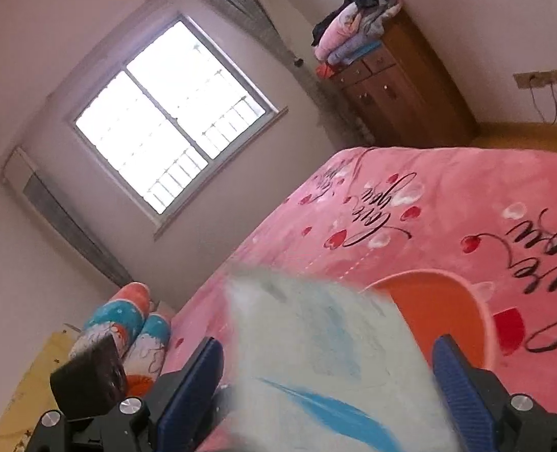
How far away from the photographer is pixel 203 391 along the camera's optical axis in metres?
0.089

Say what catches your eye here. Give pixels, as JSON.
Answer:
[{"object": "grey-white wet-wipe pack", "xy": [334, 420]}]

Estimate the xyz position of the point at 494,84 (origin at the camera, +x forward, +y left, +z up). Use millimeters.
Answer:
(1306, -1139, 832)

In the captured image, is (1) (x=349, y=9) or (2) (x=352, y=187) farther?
(1) (x=349, y=9)

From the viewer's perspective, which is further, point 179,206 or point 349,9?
point 179,206

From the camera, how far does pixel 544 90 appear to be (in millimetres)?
1020

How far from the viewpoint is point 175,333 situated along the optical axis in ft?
4.907

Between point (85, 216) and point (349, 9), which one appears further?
point (85, 216)

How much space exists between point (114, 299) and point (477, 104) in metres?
2.384

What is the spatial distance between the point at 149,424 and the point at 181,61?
2962 mm

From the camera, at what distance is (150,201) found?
8.774 ft

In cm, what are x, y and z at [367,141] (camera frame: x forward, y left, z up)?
(257.8, -74.4, 74.3)

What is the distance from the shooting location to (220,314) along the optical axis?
1.196 m

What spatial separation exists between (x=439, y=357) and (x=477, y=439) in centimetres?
3.8

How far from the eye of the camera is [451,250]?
0.546 meters

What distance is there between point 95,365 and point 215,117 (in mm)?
2748

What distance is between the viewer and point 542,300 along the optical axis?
1.055 ft

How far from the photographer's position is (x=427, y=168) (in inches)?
32.24
